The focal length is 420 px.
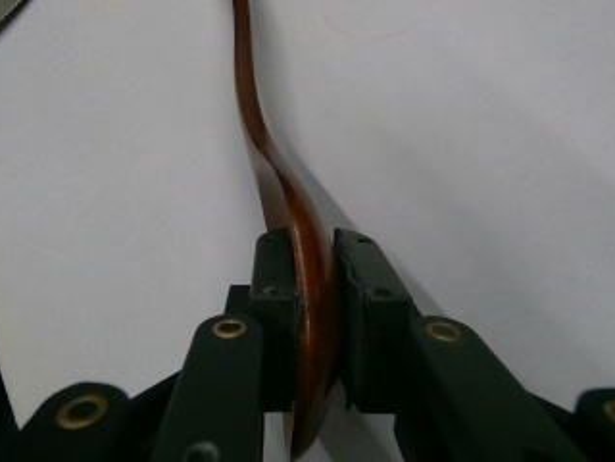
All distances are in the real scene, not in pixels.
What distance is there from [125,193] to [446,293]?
3.96 inches

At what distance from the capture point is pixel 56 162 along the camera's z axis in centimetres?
13.9

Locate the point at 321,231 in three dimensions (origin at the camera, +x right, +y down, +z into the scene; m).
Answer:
(0.003, 0.000, 0.088)

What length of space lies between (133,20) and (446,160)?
0.13 metres

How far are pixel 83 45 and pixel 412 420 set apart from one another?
6.96 inches

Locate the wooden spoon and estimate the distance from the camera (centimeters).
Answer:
(273,162), 9.9 centimeters

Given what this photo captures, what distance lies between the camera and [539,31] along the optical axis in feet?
0.46

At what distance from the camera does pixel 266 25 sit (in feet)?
0.51

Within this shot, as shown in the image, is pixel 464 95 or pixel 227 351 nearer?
pixel 227 351

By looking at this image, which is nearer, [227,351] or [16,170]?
[227,351]

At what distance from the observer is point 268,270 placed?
8.0cm

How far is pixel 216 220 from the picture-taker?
12.4 centimetres

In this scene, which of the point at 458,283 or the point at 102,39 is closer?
the point at 458,283

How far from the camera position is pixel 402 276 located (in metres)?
0.11

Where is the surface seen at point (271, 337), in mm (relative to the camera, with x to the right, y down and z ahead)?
(-6, 18, 71)

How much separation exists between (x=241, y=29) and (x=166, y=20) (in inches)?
1.45

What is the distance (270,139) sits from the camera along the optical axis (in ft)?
0.38

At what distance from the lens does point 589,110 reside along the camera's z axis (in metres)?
0.13
